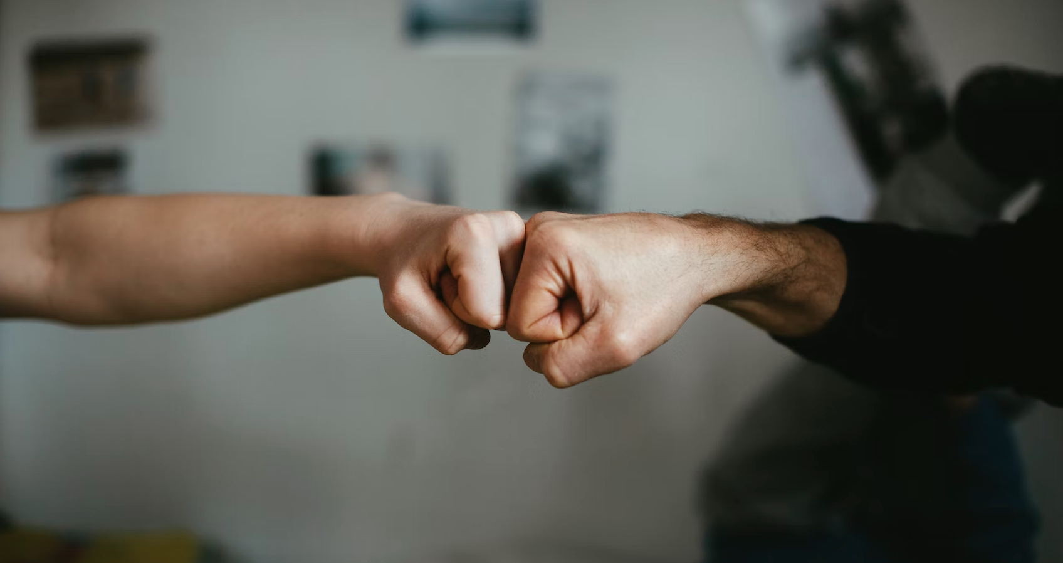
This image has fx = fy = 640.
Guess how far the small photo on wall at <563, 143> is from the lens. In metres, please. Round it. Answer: 0.68 metres
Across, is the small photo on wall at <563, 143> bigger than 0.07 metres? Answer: yes
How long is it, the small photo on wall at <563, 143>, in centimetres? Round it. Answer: 14 centimetres
